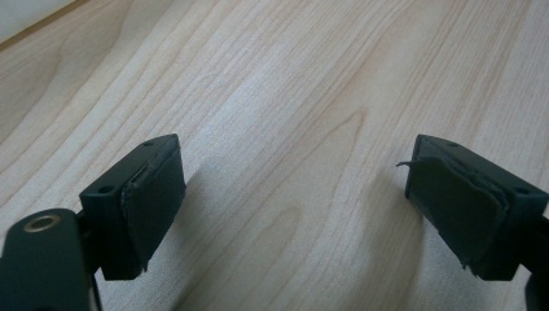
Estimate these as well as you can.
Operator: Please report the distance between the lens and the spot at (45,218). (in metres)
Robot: Around 0.061 m.
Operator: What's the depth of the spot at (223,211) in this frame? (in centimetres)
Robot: The spot at (223,211) sits about 9.8 cm away.
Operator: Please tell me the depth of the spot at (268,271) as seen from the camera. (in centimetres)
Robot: Approximately 9.0 cm.
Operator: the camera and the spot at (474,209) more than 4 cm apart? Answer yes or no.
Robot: Yes.
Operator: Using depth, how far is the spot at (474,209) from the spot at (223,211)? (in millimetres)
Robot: Roughly 72 mm.
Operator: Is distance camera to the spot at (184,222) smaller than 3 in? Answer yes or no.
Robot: No.
